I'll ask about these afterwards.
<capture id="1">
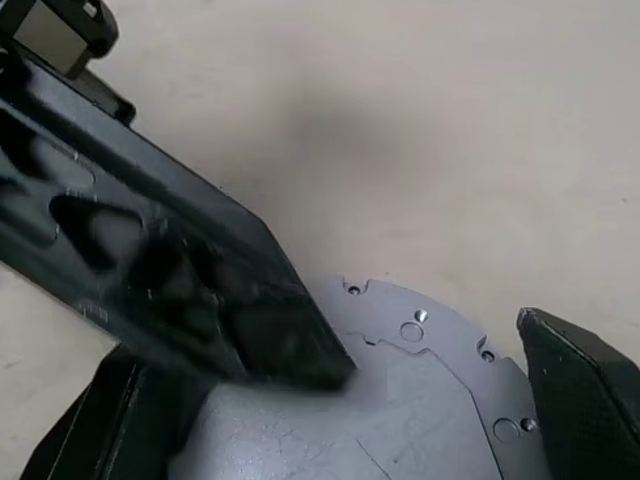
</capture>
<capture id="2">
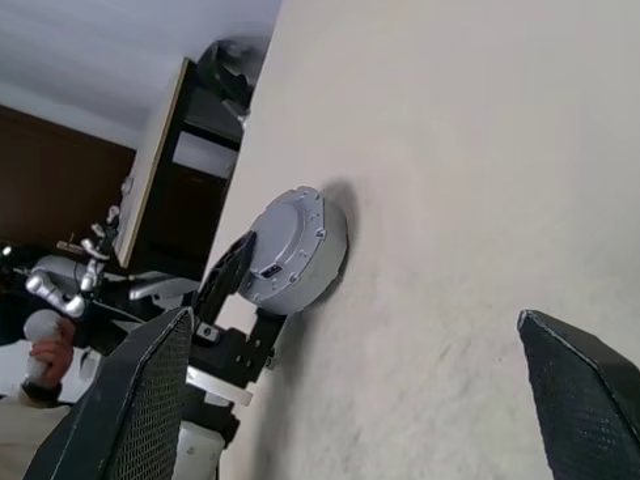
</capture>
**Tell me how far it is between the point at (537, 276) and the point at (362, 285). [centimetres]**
around 12.3 centimeters

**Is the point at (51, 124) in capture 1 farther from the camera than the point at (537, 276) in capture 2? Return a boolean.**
false

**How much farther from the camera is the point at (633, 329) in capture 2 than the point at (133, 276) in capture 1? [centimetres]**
8.5 centimeters

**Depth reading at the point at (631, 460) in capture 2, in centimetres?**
around 6.8 centimeters

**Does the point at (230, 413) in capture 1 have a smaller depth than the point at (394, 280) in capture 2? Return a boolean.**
true

